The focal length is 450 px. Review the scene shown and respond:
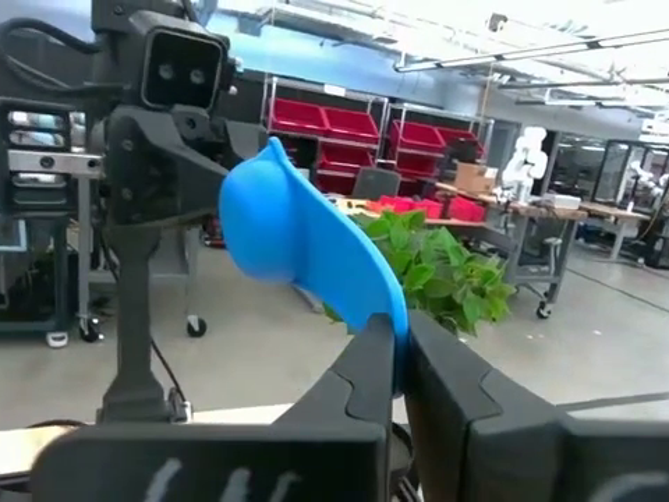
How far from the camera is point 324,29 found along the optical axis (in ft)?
16.81

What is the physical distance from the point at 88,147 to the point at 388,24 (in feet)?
17.99

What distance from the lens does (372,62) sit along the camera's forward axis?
5408 mm

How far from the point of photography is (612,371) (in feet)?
9.54

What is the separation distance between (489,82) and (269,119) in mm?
3071

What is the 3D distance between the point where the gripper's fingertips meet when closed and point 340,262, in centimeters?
2.3

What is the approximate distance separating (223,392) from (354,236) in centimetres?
220.4

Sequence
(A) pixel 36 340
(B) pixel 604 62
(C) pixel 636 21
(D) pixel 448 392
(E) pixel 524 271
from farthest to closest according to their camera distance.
(B) pixel 604 62 → (C) pixel 636 21 → (E) pixel 524 271 → (A) pixel 36 340 → (D) pixel 448 392

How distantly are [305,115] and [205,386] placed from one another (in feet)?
9.66

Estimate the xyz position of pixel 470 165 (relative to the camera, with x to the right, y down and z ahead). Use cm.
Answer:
(115.6, -72.8, 381.0)

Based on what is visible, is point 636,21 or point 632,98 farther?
point 632,98

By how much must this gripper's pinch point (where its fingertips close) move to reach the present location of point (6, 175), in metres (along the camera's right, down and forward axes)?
(-0.164, -0.054, 0.100)

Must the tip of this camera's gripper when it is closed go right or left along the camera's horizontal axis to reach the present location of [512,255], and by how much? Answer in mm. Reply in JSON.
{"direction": "right", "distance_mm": 1350}

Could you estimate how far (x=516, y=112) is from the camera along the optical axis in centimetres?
585.0

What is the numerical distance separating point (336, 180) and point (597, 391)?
9.312 feet

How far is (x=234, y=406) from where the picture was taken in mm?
2060

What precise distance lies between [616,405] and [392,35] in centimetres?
434.5

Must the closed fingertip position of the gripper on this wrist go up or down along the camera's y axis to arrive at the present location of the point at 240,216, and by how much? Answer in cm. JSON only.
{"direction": "up", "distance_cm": 2.9}

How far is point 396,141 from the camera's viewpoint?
4.73 m

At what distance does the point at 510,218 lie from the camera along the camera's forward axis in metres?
3.50

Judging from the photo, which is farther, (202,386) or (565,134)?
(565,134)

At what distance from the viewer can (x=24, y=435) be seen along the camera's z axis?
66.4 cm

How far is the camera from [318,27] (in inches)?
201.21

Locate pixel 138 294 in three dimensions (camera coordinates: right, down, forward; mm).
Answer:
(-241, 54, 560)

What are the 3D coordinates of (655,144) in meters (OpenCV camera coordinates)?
(4.196, -1.393, 5.747)

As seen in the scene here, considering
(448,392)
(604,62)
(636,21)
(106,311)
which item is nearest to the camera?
(448,392)

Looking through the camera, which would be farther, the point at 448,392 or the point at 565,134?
the point at 565,134
